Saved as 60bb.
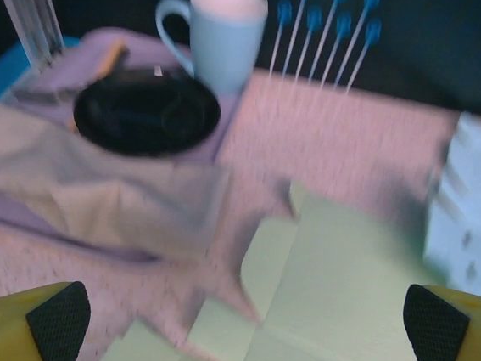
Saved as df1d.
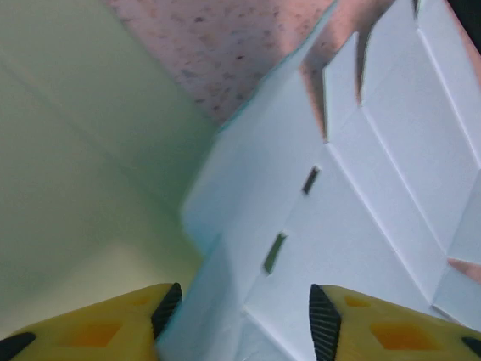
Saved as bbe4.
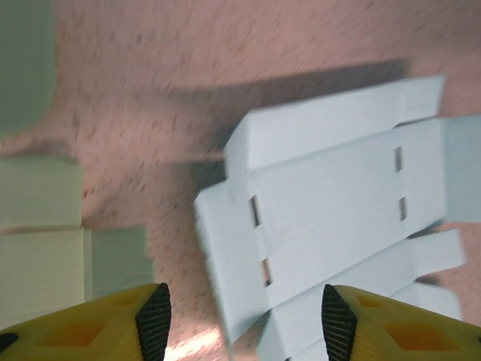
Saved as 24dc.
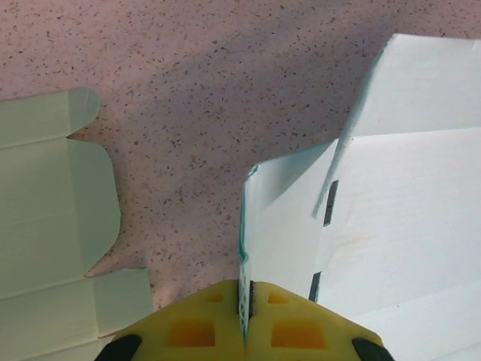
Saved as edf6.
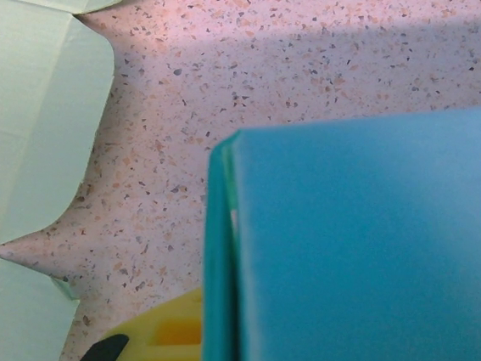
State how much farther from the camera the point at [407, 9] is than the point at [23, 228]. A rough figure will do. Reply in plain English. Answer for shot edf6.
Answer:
Estimated 3 cm.
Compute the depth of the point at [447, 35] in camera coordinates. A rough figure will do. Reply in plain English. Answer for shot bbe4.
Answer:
Looks like 33 cm.
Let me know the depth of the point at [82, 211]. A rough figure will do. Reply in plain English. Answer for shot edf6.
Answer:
Maybe 13 cm.
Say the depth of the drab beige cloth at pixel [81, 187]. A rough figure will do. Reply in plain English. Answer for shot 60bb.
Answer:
Roughly 24 cm from the viewpoint.
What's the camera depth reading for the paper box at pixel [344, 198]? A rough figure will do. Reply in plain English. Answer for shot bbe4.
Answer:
27 cm from the camera.
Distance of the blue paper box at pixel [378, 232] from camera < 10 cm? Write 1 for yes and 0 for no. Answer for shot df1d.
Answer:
0
